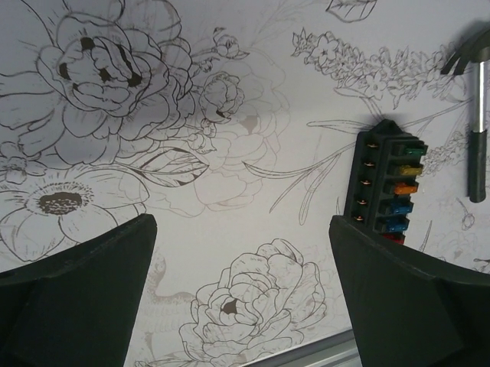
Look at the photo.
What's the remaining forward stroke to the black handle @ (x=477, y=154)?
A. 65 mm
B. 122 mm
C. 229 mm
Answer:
B
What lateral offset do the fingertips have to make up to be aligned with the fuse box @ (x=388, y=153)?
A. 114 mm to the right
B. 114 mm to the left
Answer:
A
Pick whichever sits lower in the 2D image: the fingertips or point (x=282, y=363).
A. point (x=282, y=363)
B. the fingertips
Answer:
A
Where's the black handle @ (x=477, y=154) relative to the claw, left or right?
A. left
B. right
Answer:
B
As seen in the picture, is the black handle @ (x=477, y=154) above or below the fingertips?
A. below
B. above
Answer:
B
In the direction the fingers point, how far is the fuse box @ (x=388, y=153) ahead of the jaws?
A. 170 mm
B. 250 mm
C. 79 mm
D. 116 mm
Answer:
C
